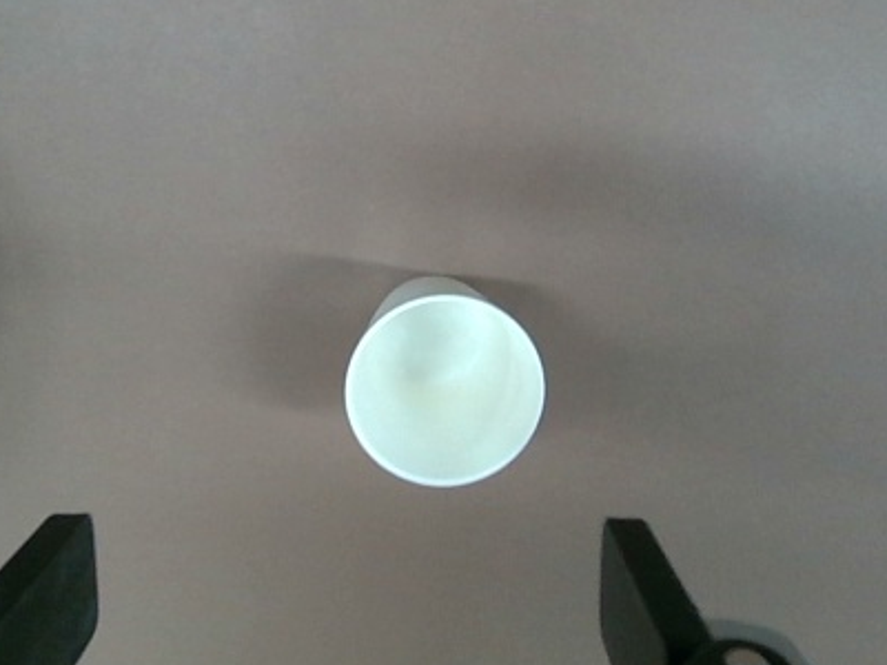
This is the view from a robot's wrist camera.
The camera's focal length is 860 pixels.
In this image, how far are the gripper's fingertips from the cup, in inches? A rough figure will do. Distance is 10 inches.
